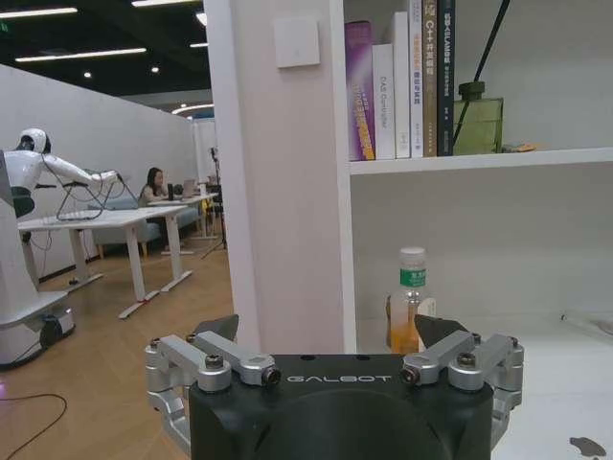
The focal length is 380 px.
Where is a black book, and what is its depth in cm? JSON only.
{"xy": [445, 47], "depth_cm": 54.6}
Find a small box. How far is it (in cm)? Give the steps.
Pixel: (297, 37)
Edges: (275, 43), (318, 40)
Apparent size = √((318 − 275)² + (43 − 40)²) = 43 px
Physical size ≈ 8.5 cm
Distance from the camera = focal length × physical size / apparent size = 380 × 8.5 / 43 = 75.1 cm
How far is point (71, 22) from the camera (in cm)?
522.9
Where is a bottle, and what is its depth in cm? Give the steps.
Pixel: (409, 296)
Edges: (391, 300), (421, 300)
Apparent size = 421 − 391 = 30 px
Physical size ≈ 4.8 cm
Distance from the camera = focal length × physical size / apparent size = 380 × 4.8 / 30 = 60.8 cm
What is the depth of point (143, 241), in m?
4.75
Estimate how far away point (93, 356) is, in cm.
231.8
